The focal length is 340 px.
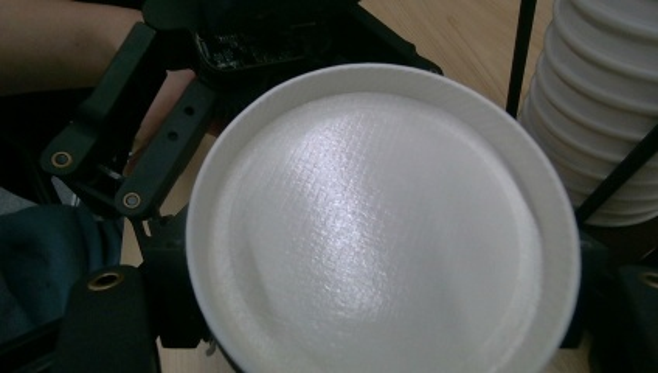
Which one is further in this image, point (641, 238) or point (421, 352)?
point (641, 238)

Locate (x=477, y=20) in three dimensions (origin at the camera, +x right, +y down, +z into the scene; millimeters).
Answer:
(147, -163, 328)

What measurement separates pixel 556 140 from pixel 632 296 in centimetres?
12.6

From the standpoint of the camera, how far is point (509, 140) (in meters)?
0.080

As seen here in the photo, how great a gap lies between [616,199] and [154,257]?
202mm

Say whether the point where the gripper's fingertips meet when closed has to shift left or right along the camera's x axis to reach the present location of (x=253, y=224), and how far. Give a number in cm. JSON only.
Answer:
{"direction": "left", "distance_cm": 2.6}

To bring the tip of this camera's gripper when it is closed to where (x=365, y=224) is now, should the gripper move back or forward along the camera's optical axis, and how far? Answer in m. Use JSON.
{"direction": "back", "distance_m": 0.036}

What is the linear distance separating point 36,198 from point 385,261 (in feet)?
4.937

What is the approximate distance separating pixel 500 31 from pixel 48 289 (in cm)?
42.5

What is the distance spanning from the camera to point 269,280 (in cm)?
7.2

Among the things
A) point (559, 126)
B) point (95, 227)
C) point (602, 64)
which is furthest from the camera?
point (95, 227)

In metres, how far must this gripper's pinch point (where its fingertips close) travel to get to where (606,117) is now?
0.114

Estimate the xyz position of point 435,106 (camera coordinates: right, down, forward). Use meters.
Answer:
(0.028, -0.021, 0.086)

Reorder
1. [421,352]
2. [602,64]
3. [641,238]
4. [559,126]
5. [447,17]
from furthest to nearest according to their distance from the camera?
[447,17]
[641,238]
[559,126]
[602,64]
[421,352]

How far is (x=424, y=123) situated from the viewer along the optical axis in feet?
0.281

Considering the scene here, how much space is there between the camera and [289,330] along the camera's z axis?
68 mm

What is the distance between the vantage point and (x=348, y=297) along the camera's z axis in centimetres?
7.0

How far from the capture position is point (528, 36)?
0.163 metres

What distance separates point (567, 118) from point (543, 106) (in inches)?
0.58

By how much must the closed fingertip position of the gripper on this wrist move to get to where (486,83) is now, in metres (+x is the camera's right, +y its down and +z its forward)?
(0.124, -0.095, 0.169)

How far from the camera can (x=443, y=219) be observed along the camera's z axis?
77 millimetres

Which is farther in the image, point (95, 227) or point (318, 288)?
point (95, 227)

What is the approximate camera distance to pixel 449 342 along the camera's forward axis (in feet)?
0.219

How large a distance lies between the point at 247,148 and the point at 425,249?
0.158 feet

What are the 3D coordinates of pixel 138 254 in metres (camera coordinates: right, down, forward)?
(-0.149, 0.053, 0.265)

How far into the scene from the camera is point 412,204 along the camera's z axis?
0.256ft

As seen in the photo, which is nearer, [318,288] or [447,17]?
[318,288]
